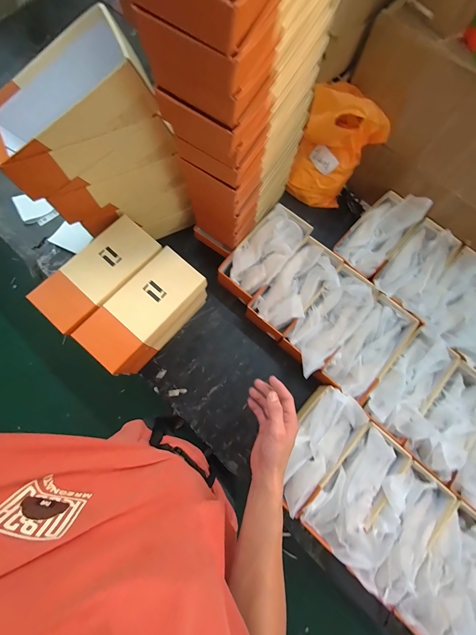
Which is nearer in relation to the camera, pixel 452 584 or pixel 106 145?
pixel 106 145

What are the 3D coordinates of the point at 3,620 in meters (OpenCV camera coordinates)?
(-0.134, 0.173, 0.156)

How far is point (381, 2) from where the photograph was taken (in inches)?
21.52

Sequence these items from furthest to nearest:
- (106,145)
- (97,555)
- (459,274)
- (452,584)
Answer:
(459,274)
(452,584)
(106,145)
(97,555)

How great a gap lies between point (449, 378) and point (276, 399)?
543 millimetres

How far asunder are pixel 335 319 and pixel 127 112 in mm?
618

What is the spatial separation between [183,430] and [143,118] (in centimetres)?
126.8

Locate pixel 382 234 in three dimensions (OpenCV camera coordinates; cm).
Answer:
(41.2, -23.7, 77.8)

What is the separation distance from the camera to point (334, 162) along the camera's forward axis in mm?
759

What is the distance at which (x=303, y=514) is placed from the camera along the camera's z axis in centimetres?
59.0

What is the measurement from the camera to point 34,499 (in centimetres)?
24.8

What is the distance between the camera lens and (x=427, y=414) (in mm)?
671

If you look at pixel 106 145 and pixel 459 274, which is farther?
pixel 459 274

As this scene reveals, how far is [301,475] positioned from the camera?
0.616 m

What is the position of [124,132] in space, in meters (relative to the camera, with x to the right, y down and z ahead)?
(-0.203, -0.331, 0.489)

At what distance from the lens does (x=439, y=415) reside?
66.8 cm

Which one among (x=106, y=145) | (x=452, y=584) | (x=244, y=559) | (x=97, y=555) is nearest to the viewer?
(x=97, y=555)

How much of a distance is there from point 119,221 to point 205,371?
431 millimetres

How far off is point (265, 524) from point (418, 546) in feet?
1.488

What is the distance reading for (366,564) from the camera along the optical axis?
1.832 ft

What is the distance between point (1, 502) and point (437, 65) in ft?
3.225

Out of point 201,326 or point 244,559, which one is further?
point 201,326

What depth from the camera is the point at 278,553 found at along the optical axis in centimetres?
38.0
